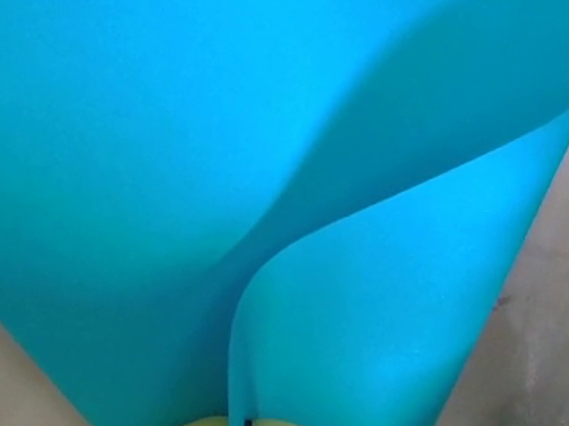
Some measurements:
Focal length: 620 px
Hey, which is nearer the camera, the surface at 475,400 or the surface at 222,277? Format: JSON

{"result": "surface at 222,277"}

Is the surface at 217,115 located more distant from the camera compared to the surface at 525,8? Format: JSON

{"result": false}

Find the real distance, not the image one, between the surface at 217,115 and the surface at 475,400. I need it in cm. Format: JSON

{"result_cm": 8.7}

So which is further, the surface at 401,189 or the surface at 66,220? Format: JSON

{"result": "surface at 401,189"}

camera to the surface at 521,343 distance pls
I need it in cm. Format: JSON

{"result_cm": 13.5}

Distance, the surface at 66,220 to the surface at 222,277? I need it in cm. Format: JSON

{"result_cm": 2.3}

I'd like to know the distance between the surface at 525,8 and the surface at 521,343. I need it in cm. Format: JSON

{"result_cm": 6.9}

